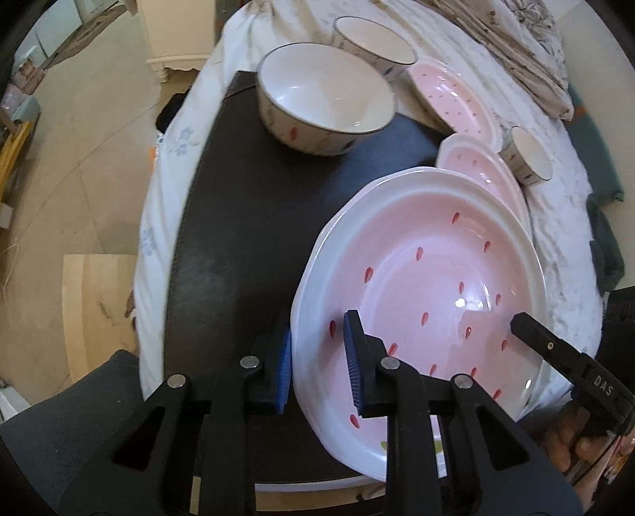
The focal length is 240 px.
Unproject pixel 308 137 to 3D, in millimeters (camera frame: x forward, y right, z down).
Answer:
(155, -7, -81)

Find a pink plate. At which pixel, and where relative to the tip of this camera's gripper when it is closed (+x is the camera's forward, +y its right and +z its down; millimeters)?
(428, 258), offset (17, 71, -33)

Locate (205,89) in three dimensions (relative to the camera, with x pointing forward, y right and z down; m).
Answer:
(0.190, -0.118, -0.171)

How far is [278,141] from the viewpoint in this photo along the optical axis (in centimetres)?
19.6

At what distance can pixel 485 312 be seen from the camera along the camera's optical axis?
0.145 m

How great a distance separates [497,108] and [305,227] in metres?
0.509

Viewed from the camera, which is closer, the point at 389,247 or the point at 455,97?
the point at 389,247

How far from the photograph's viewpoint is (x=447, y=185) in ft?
0.441

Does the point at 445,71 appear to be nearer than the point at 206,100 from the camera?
No

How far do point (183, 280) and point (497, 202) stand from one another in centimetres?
23.0

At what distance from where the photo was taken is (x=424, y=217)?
143 millimetres

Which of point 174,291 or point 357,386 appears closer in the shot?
point 357,386

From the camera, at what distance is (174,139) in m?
0.178

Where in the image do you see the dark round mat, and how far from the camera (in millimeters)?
(239, 237), 173 millimeters

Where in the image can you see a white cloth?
(167, 198)

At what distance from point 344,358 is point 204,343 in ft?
0.328

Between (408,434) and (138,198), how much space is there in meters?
0.784

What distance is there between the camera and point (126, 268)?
0.406m

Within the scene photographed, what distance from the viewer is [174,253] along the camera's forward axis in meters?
0.158

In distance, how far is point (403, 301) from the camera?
14.1 cm
